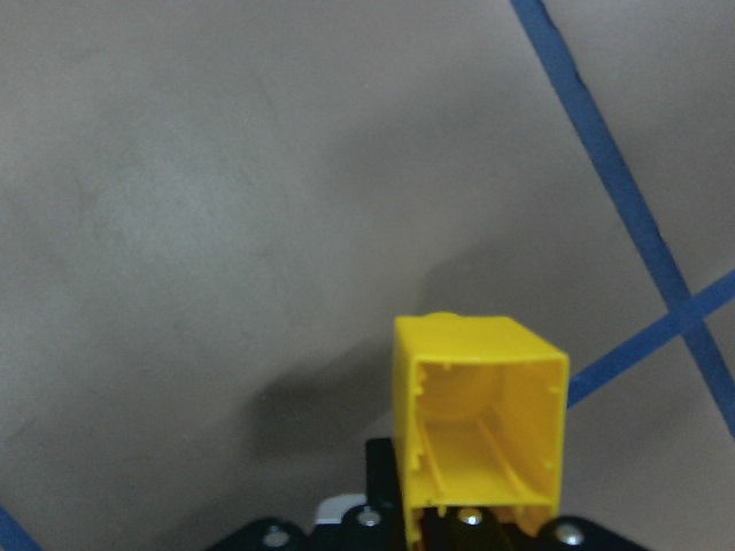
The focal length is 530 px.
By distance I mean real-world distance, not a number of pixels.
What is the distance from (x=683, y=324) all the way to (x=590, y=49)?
104mm

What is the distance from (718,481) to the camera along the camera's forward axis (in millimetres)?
212

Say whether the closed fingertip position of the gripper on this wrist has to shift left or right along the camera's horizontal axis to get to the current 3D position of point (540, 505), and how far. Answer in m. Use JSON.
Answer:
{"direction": "right", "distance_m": 0.025}

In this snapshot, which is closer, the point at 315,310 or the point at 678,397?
the point at 315,310

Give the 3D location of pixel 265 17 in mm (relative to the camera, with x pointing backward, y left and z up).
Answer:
(-161, 32, 79)

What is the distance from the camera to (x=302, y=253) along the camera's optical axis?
0.173m

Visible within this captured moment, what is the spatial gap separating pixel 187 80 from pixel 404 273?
91 millimetres

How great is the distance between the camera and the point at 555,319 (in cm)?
19.0

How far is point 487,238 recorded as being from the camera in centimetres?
18.1

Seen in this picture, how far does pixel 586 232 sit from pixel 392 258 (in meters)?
0.069

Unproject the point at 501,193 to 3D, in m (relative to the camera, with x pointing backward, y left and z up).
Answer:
(-0.179, -0.044, 0.028)

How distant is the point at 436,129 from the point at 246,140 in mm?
61

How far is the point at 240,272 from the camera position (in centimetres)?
17.3

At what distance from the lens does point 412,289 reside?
0.589 ft

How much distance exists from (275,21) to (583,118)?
0.105 metres

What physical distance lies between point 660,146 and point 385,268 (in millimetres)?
104

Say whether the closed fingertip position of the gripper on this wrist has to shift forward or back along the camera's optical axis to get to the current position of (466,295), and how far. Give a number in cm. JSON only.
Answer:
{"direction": "forward", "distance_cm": 2.3}

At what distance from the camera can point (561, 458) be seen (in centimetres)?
11.7

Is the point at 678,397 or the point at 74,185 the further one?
the point at 678,397

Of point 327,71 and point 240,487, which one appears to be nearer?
point 327,71

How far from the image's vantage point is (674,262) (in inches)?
7.57

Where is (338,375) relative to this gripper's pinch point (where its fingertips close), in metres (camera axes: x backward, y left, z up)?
(-0.022, 0.023, 0.024)

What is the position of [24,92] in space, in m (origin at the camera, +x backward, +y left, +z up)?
(-0.157, 0.103, 0.055)

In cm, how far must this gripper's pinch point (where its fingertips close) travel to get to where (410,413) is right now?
5.3

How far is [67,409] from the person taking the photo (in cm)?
17.6
